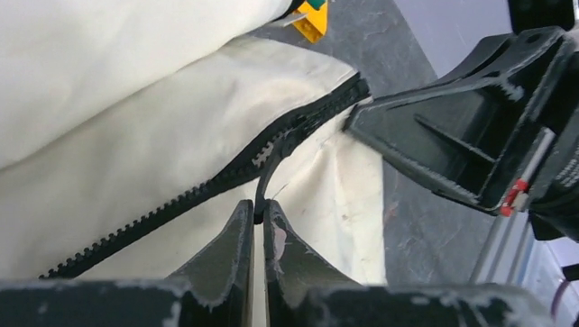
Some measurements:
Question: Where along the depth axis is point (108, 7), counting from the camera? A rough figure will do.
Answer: That's 0.16 meters.

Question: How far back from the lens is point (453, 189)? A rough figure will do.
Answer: I'd say 0.21 meters.

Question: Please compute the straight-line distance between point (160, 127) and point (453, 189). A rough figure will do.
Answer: Somewhere around 0.15 meters.

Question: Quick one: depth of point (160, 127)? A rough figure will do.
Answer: Around 0.18 meters.

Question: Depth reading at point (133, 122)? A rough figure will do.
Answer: It's roughly 0.18 meters from the lens.

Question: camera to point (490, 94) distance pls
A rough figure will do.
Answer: About 0.21 meters.

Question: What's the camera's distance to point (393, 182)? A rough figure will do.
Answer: About 0.38 meters from the camera.

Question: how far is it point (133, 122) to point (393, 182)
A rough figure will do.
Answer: It comes to 0.27 meters.

